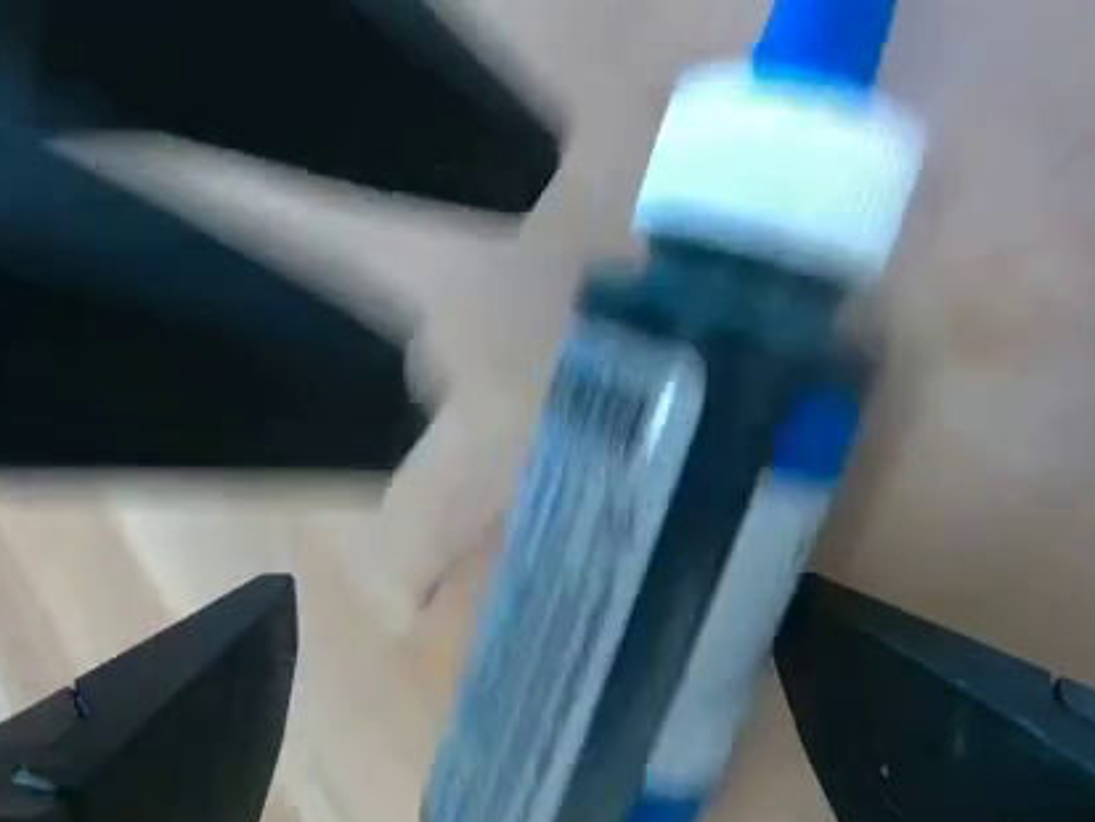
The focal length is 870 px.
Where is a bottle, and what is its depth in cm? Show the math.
Position in the image: (717, 369)
Opposite edges: (546, 405), (828, 499)
Size in pixels = √((828 - 546)² + (499 - 405)²) = 297 px
Physical size ≈ 3.2 cm
Depth = focal length · physical size / size in pixels = 870 · 3.2 / 297 = 9.4 cm
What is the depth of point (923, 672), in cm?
8.2
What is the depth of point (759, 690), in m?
0.116
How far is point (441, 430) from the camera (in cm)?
14.6
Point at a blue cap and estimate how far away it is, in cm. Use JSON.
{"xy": [823, 41], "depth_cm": 9.0}
